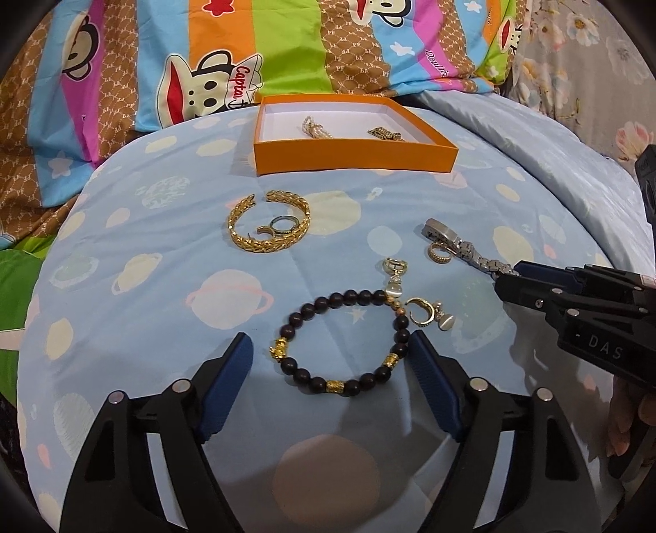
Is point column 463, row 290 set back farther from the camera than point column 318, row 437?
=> yes
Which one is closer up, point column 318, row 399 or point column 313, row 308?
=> point column 318, row 399
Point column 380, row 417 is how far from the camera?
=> 99 mm
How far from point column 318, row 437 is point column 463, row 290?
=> 121 mm
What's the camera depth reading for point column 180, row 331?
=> 119 mm
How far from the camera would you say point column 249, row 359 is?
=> 108 mm
